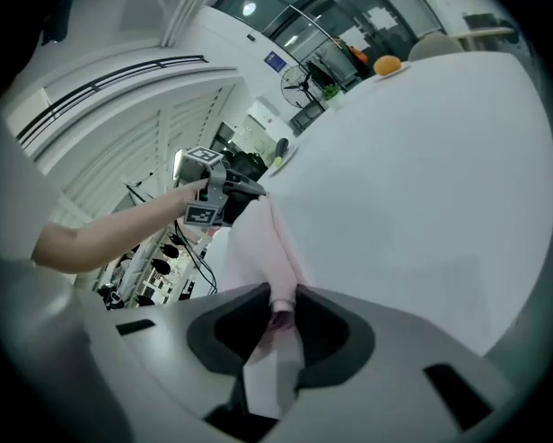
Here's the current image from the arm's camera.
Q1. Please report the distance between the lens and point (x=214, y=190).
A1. Approximately 0.228 metres.

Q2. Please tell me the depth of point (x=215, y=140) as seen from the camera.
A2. Close to 3.987 metres.

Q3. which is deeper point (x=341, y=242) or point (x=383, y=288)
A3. Point (x=341, y=242) is the more distant one.

